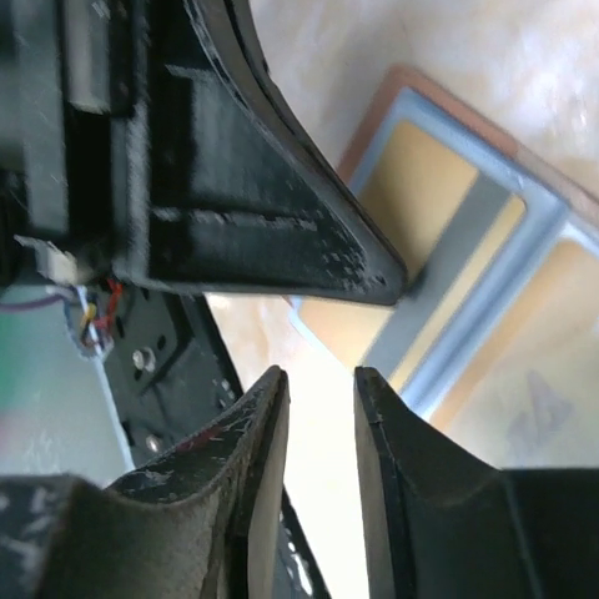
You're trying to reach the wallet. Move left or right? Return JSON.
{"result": "right"}

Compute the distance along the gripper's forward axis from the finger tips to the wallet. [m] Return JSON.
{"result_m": 0.008}

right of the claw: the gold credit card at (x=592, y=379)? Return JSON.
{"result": true}

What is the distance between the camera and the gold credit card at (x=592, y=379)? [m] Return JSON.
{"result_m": 0.151}

